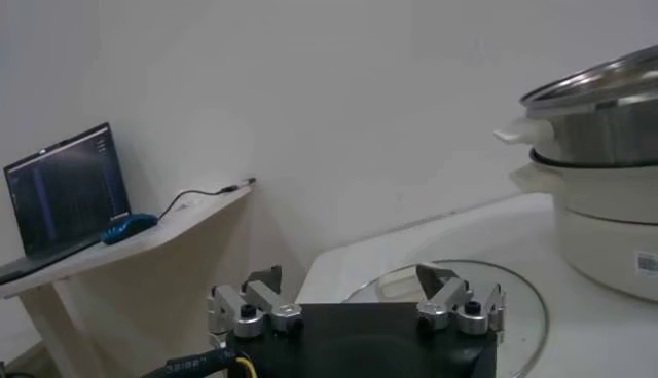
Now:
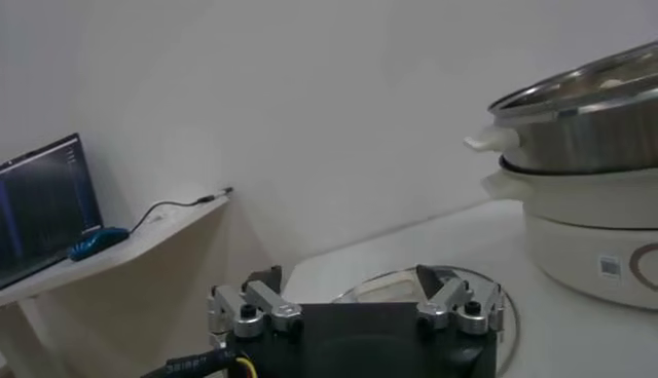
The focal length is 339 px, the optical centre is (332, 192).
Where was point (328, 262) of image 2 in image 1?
[349, 254]
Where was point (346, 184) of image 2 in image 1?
[369, 176]
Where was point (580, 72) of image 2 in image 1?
[619, 63]
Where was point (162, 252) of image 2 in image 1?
[186, 240]
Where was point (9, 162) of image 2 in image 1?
[43, 150]
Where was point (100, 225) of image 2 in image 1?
[128, 212]
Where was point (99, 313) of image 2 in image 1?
[125, 297]
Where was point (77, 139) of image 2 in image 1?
[107, 128]
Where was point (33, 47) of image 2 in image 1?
[68, 40]
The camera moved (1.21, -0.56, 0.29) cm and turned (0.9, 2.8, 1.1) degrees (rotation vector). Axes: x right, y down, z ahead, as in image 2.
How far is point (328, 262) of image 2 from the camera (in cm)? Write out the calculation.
Same point in image 1: (349, 254)
Lens distortion: small
Without the rotation = (349, 254) rotated by (-0.9, -2.8, -1.1) degrees = (334, 259)
Parallax in x = 334 − 328 = 6 px, too small to triangulate
Estimated depth ≈ 72.4 cm
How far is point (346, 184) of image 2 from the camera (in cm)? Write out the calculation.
Same point in image 1: (369, 176)
Lens distortion: small
Without the rotation = (369, 176) rotated by (-0.9, -2.8, -1.1) degrees = (352, 181)
Parallax in x = 352 − 346 = 6 px, too small to triangulate
Estimated depth ≈ 75.1 cm
